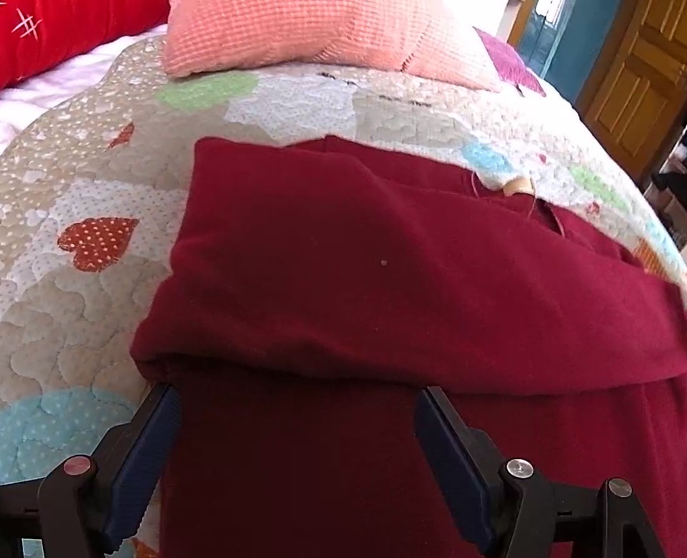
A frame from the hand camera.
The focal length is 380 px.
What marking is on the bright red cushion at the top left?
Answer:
It has white crossed lines, like stitching, on it.
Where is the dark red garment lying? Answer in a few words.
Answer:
On a quilt-covered bed
Of the two, the heart-patterned quilt at column 9, row 277 and point column 564, row 64, which is closest to the camera?
Answer:
The heart-patterned quilt at column 9, row 277 is closer.
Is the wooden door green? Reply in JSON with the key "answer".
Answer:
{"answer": "no"}
